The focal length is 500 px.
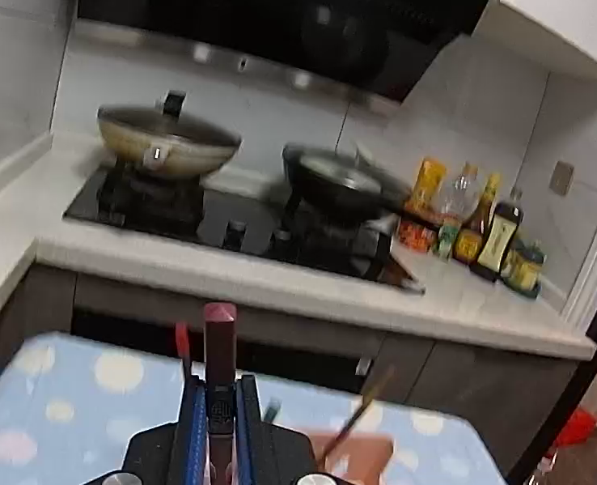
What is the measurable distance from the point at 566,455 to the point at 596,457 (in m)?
0.266

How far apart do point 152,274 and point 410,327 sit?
0.500 m

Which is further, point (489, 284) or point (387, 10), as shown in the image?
point (489, 284)

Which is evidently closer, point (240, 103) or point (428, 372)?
point (428, 372)

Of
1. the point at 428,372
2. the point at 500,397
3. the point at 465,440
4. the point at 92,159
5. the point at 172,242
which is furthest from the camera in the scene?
the point at 92,159

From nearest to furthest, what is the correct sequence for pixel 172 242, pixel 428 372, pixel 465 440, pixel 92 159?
pixel 465 440, pixel 172 242, pixel 428 372, pixel 92 159

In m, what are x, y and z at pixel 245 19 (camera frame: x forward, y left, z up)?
(1.111, 0.113, 0.536)

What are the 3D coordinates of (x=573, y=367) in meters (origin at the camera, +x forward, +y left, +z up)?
(1.147, -0.743, -0.315)

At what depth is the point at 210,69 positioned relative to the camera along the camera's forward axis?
1.254 m

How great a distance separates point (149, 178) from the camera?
3.452ft

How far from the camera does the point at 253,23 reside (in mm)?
1120

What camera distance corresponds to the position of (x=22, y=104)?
35.50 inches

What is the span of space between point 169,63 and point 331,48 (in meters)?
0.424

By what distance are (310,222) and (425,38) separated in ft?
1.777

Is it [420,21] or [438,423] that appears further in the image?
[420,21]

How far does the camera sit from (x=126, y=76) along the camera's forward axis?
3.974 ft

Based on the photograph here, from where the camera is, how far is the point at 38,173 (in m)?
1.015

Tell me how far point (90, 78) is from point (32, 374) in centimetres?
93.2

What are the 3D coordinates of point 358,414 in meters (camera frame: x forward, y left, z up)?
(0.403, -0.054, -0.145)

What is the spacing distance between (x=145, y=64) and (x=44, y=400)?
98.3 centimetres

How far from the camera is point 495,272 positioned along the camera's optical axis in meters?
1.315

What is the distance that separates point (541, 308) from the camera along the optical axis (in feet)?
4.178

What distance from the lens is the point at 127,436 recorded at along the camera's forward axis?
489 millimetres
